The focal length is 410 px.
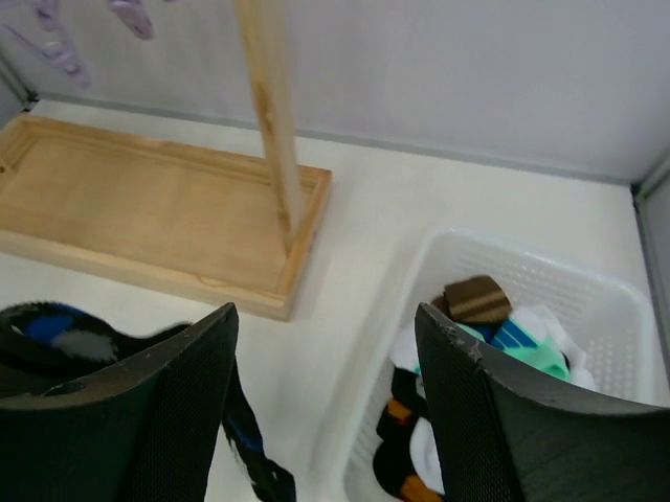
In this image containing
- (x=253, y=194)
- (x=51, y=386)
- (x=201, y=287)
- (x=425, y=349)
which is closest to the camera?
(x=425, y=349)

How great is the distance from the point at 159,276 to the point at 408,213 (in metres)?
0.377

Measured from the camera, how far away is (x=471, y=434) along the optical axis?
9.0cm

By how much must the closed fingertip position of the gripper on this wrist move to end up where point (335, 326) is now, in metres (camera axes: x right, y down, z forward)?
(0.004, 0.077, 0.404)

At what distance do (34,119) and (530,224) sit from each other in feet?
2.790

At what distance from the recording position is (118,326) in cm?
55.7

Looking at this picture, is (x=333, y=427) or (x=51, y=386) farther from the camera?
(x=333, y=427)

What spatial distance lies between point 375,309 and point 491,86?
14.97 inches

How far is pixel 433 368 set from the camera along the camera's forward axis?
121mm

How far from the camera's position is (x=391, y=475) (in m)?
0.445

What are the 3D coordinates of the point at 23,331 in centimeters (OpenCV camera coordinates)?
(-15.4, 3.8, 20.1)

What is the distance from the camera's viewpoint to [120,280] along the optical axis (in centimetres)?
58.6

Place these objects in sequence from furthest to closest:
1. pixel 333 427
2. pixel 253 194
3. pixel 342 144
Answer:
pixel 342 144 → pixel 253 194 → pixel 333 427

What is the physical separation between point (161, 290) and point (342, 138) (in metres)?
0.404

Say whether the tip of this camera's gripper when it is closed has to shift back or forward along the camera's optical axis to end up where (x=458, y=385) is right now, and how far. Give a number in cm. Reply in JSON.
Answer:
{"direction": "back", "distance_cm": 5.1}

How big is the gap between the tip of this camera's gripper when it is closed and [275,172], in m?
0.319

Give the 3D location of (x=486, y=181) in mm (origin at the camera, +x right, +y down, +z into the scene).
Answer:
(253, -122, 684)

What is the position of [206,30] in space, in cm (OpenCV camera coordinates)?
(-20.1, -35.1, 63.8)

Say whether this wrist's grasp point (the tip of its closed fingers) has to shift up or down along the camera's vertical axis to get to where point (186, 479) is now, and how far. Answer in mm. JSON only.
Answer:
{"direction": "down", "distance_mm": 33}

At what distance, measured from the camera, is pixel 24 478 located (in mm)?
50

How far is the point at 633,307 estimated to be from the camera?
1.491ft

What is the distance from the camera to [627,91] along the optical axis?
58.1cm

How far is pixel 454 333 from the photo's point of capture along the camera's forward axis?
0.112 meters

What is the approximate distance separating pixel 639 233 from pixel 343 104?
528 mm

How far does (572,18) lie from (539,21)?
0.038m

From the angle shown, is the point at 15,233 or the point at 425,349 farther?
the point at 15,233

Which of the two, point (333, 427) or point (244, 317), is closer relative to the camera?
point (333, 427)
